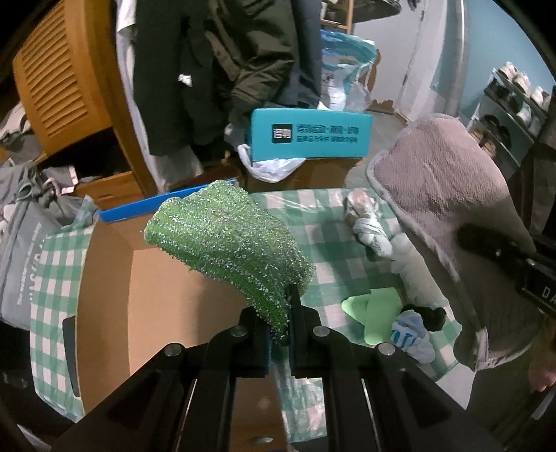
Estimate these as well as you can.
How much more depth does the spot at pixel [283, 186] have than the spot at pixel [272, 262]? I need it in metres.
Answer: Approx. 0.531m.
does the spot at pixel [128, 298] exceed 0.2m in distance from the camera
Return a boolean.
Answer: True
Give me the direct distance from the spot at pixel [342, 79] to the spot at pixel [283, 186]. I need it in metres.
Answer: Approx. 0.374m.
Measure how far the spot at pixel [360, 250] and the spot at pixel [272, 262] are from each other. I need it in metres.
Answer: Approx. 0.285m.
Camera distance of the spot at pixel [360, 250]? I need it in metres.
Answer: Approx. 0.356m.
